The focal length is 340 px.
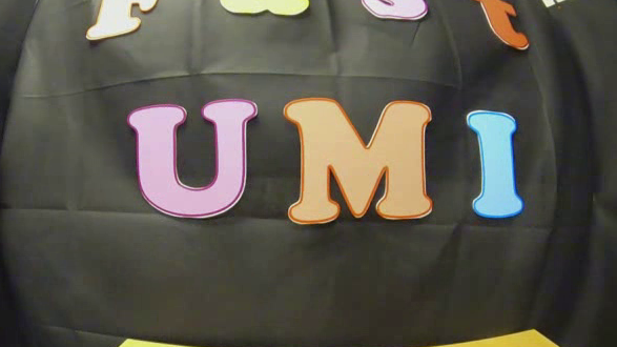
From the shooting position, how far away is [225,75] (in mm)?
754

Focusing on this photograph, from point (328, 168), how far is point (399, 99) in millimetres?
268

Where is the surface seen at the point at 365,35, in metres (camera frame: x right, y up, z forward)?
(0.170, 0.397, 0.783)

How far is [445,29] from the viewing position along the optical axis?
81.3 centimetres

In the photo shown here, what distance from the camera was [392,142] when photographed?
0.75 metres

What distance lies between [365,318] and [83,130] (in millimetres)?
877

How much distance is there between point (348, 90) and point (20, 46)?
999 millimetres

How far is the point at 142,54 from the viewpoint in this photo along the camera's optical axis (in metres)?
0.76

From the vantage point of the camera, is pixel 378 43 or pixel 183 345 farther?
pixel 378 43

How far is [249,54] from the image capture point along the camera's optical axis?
76.7 centimetres

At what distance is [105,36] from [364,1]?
72.8cm

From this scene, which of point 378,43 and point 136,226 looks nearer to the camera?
point 136,226

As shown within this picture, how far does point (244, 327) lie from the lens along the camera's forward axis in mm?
681

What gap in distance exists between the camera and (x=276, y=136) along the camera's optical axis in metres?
0.74

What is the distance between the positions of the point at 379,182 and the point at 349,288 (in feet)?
0.90

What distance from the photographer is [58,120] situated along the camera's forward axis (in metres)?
0.70

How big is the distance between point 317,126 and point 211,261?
0.41 metres

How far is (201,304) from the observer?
67.4cm

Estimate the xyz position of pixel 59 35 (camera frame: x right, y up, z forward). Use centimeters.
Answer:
(-70.3, 53.9, 74.0)

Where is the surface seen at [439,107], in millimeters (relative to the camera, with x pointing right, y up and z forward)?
(340, 191, 782)
